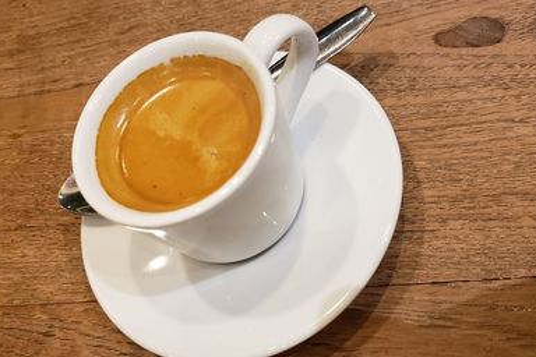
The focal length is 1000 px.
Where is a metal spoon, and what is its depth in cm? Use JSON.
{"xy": [327, 50], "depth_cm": 35.0}
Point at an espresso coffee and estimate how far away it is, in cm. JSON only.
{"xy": [177, 133], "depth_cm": 31.7}
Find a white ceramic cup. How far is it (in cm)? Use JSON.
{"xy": [258, 176], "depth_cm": 29.3}
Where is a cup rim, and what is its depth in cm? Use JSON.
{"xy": [126, 77], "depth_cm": 31.8}
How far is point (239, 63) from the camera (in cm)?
31.0
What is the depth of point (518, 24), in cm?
35.5
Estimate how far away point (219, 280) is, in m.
0.326
